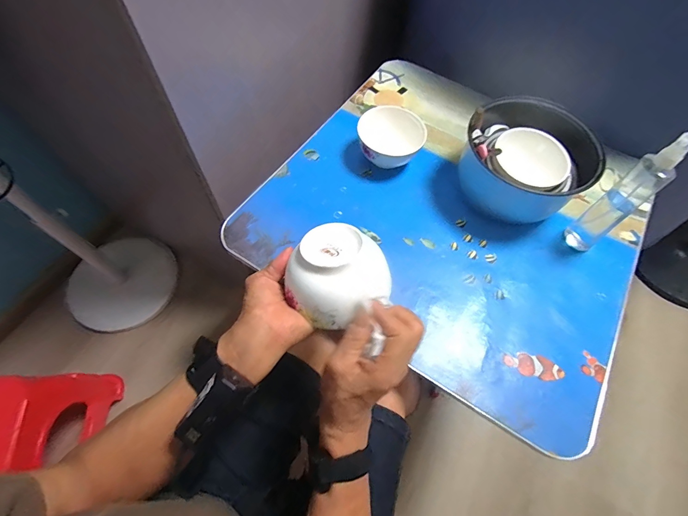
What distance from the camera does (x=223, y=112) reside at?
732 mm

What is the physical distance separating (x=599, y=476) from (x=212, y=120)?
1265mm

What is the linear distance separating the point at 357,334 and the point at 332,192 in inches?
13.55

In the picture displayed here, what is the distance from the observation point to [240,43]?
25.47 inches

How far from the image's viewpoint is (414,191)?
621 millimetres

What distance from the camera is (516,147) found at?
0.565 meters

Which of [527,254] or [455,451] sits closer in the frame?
[527,254]

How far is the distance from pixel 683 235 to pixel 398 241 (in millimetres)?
1147

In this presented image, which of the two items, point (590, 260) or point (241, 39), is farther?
point (241, 39)

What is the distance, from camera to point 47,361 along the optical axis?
2.875 ft

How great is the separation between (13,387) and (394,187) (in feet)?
2.745

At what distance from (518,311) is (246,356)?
40.2 centimetres

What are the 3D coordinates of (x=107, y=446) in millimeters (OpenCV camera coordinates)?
(-209, 166, 306)

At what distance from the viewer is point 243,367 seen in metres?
0.328

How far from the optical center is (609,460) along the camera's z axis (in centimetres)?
89.8

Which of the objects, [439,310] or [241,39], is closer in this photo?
[439,310]

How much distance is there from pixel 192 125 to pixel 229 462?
616 millimetres

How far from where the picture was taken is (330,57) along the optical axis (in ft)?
2.531

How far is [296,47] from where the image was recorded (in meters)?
0.717

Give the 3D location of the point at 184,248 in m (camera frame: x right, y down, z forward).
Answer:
(-0.461, -0.029, 1.003)

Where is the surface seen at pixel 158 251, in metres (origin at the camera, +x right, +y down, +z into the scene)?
(-0.530, -0.018, 0.992)

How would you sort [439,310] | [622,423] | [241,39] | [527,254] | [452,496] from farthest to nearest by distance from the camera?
[622,423] > [452,496] > [241,39] > [527,254] > [439,310]

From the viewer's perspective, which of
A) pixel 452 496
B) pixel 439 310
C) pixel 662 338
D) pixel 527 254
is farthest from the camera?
pixel 662 338
